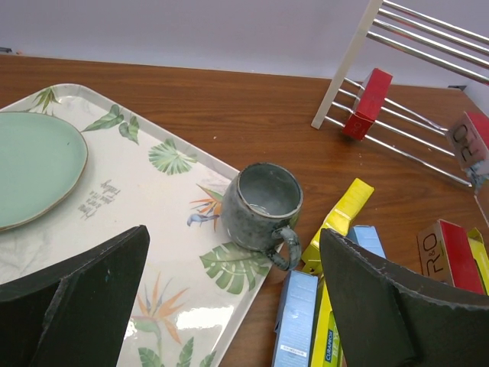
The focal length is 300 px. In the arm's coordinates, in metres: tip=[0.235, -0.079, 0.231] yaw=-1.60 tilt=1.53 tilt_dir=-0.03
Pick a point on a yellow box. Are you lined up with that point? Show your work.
Yellow box: pixel (352, 202)
Going straight down, the gripper lands at: (204, 337)
Offset right in the picture ≈ 0.190 m
Offset up in the picture ≈ 0.175 m
Picture right, in the arm's axes = (cos(yaw), sin(yaw)) = (cos(-1.60), sin(-1.60)) = (-0.029, -1.000)
Picture up, in the arm's axes = (-sin(yaw), cos(yaw)) = (1.000, -0.029)
Move = offset right · picture right + offset up · picture up = 0.190 · (-0.029, -1.000) + 0.175 · (1.000, -0.029) = (0.169, -0.195) m
Target = tip + move = (0.235, -0.079) + (0.169, -0.195) = (0.404, -0.274) m
Length of the move = √(0.169² + (-0.195)²) = 0.258 m
Lined up (within 0.02 m)? 0.258 ≥ 0.02, so no
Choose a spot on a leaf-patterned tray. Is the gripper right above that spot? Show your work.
Leaf-patterned tray: pixel (147, 177)
Going straight down, the gripper lands at: (204, 337)
Offset right in the picture ≈ -0.100 m
Offset up in the picture ≈ 0.202 m
Picture right, in the arm's axes = (cos(yaw), sin(yaw)) = (cos(-1.60), sin(-1.60)) = (-0.029, -1.000)
Picture up, in the arm's axes = (-sin(yaw), cos(yaw)) = (1.000, -0.029)
Move = offset right · picture right + offset up · picture up = -0.100 · (-0.029, -1.000) + 0.202 · (1.000, -0.029) = (0.205, 0.094) m
Target = tip + move = (0.235, -0.079) + (0.205, 0.094) = (0.440, 0.015) m
Length of the move = √(0.205² + 0.094²) = 0.226 m
Lined up (within 0.02 m)? 0.226 ≥ 0.02, so no
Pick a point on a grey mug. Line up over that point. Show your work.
Grey mug: pixel (262, 200)
Going straight down, the gripper lands at: (204, 337)
Offset right in the picture ≈ 0.062 m
Offset up in the picture ≈ 0.169 m
Picture right, in the arm's axes = (cos(yaw), sin(yaw)) = (cos(-1.60), sin(-1.60)) = (-0.029, -1.000)
Picture up, in the arm's axes = (-sin(yaw), cos(yaw)) = (1.000, -0.029)
Move = offset right · picture right + offset up · picture up = 0.062 · (-0.029, -1.000) + 0.169 · (1.000, -0.029) = (0.167, -0.067) m
Target = tip + move = (0.235, -0.079) + (0.167, -0.067) = (0.402, -0.146) m
Length of the move = √(0.167² + (-0.067)²) = 0.180 m
Lined up to begin with (within 0.02 m)? 0.180 ≥ 0.02, so no
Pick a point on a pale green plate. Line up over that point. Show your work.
Pale green plate: pixel (43, 151)
Going straight down, the gripper lands at: (204, 337)
Offset right in the picture ≈ -0.240 m
Offset up in the picture ≈ 0.218 m
Picture right, in the arm's axes = (cos(yaw), sin(yaw)) = (cos(-1.60), sin(-1.60)) = (-0.029, -1.000)
Picture up, in the arm's axes = (-sin(yaw), cos(yaw)) = (1.000, -0.029)
Move = offset right · picture right + offset up · picture up = -0.240 · (-0.029, -1.000) + 0.218 · (1.000, -0.029) = (0.225, 0.234) m
Target = tip + move = (0.235, -0.079) + (0.225, 0.234) = (0.460, 0.155) m
Length of the move = √(0.225² + 0.234²) = 0.325 m
Lined up to begin with (within 0.02 m)? 0.325 ≥ 0.02, so no
